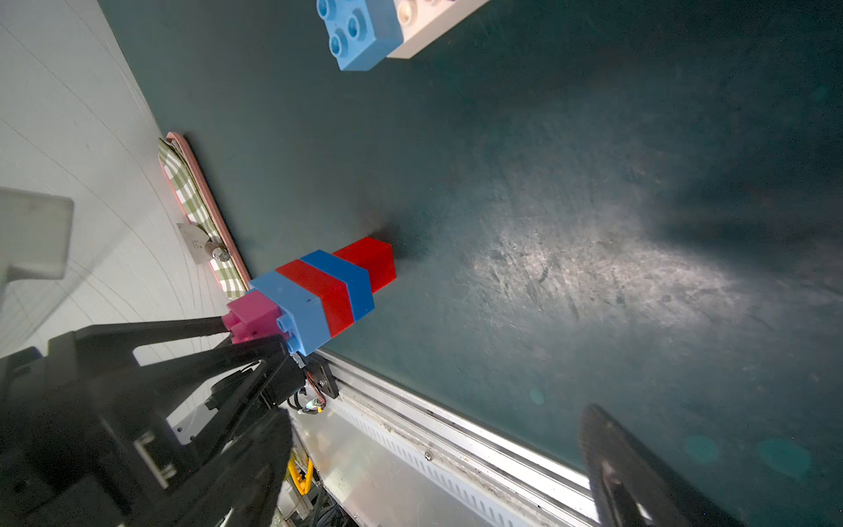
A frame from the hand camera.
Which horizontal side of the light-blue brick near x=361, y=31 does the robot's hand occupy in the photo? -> right
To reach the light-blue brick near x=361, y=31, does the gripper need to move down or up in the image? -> up
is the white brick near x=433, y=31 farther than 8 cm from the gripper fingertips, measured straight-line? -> yes
